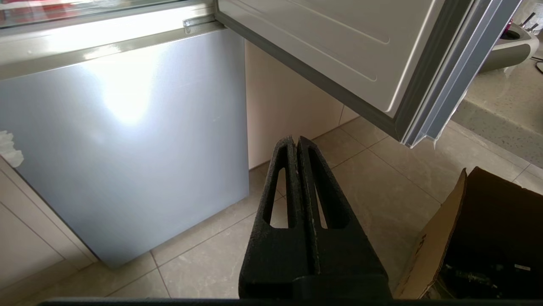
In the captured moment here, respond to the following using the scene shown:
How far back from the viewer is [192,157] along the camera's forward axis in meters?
0.90

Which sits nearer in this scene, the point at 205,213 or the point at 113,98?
the point at 113,98

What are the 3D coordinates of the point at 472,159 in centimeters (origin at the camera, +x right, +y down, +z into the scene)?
(105.6, 4.0, 145.2)

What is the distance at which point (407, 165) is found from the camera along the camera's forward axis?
4.628ft

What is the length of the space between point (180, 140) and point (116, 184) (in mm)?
216

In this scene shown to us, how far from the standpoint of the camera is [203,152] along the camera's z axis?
3.003 ft

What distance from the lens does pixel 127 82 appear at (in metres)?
0.64

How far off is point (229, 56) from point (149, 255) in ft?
2.67

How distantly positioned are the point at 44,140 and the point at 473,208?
1326 millimetres

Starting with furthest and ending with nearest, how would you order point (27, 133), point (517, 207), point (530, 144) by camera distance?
point (517, 207) → point (27, 133) → point (530, 144)

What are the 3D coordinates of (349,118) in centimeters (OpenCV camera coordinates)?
(42.2, -18.1, 151.9)

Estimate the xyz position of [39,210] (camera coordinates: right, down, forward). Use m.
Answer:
(-0.672, 0.169, 0.789)

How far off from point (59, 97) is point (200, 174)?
1.566ft

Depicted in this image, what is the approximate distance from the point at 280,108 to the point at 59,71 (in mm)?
753

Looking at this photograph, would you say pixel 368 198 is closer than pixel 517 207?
No

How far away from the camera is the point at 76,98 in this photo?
1.974ft

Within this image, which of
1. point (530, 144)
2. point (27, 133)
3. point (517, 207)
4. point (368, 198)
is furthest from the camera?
point (368, 198)

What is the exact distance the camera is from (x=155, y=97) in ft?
2.32

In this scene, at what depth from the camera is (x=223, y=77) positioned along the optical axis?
794 millimetres

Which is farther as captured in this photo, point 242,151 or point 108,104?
point 242,151

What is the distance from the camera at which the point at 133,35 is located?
651mm

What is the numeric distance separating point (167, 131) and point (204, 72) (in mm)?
197

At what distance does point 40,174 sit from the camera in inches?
25.55
